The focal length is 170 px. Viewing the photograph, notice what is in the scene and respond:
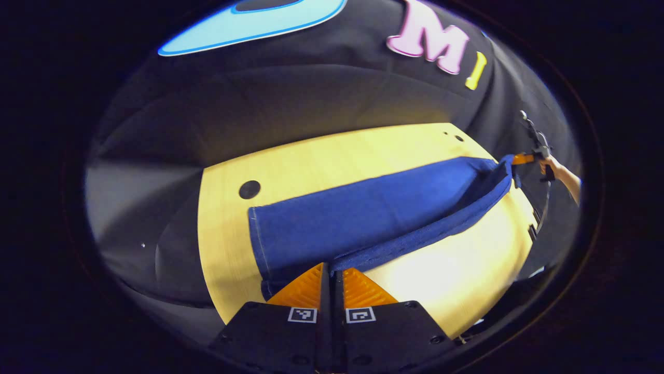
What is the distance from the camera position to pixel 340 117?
39.0cm

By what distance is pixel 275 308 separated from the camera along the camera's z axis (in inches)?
2.46

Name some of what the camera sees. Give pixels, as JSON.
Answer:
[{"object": "jeans", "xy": [374, 217]}, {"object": "yellow table", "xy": [321, 161]}]

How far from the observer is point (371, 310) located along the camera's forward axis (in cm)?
6.1

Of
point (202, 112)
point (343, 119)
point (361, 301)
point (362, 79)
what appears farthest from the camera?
point (343, 119)

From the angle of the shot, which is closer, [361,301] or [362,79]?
[361,301]

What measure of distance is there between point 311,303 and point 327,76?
36.7cm

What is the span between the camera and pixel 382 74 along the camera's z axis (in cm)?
27.5

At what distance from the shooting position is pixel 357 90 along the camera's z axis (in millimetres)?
309

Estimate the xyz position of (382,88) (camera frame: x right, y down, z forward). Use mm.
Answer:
(122, -283, 320)

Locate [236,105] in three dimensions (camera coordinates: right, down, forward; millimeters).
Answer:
(-179, -180, 236)

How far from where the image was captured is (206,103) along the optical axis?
0.19 metres

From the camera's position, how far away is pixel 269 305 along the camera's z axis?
0.212ft

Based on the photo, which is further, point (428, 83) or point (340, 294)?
point (428, 83)

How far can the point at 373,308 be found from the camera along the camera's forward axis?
0.06 metres

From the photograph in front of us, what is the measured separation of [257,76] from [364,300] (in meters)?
0.34

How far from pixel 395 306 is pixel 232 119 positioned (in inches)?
15.18

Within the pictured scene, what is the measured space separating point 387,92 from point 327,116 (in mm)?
176
